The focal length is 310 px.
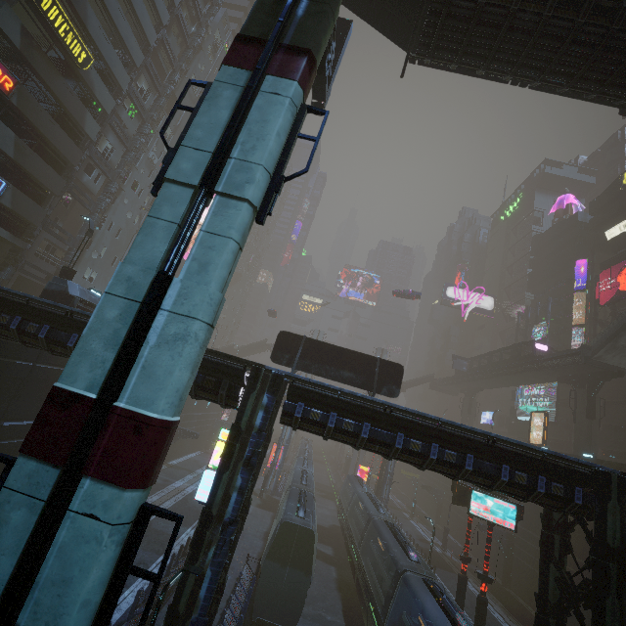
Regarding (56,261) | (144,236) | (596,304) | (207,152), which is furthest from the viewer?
(596,304)

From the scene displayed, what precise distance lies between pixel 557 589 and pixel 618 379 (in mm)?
39244

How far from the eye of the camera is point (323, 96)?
14914 mm

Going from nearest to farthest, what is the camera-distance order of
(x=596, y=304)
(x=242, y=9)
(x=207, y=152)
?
(x=207, y=152)
(x=596, y=304)
(x=242, y=9)

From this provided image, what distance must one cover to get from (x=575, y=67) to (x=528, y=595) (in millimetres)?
41448

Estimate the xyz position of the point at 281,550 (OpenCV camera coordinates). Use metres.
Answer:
(-1.77, 13.21, 17.44)

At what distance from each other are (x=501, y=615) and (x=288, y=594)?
20895 mm

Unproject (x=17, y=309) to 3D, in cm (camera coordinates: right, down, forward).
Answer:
(-1257, -15, 1330)

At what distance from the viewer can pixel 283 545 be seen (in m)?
17.5

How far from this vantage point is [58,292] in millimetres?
18766

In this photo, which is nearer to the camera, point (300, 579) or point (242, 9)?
point (300, 579)

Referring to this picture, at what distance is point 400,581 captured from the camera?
1606 cm

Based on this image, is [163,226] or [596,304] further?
[596,304]

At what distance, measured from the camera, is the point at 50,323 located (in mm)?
13422

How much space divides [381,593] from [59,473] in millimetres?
20266

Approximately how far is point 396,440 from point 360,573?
55.4 ft

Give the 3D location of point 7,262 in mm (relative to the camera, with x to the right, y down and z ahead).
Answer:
(-23941, -3945, 24516)

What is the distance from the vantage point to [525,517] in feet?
106

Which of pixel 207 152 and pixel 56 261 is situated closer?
pixel 207 152

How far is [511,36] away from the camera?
13266 millimetres

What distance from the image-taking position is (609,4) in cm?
1207

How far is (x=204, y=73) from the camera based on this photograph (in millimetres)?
44969

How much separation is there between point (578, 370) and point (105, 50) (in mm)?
55045
